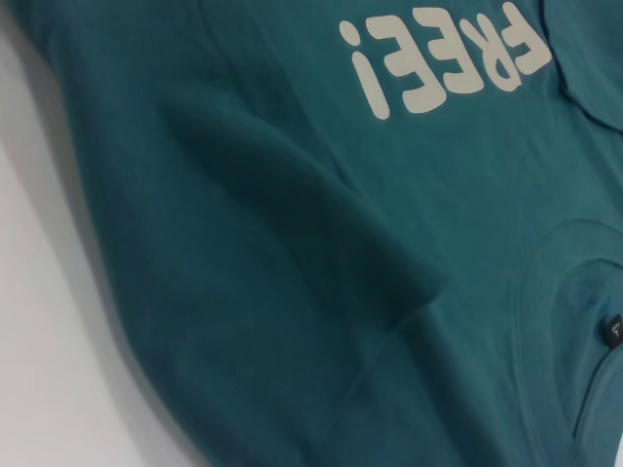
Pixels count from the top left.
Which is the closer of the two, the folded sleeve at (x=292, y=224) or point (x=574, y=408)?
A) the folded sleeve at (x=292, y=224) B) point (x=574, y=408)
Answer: A)
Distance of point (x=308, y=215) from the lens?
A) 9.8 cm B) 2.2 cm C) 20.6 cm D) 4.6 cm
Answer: C)
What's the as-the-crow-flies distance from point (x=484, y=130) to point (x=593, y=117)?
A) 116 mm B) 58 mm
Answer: A)
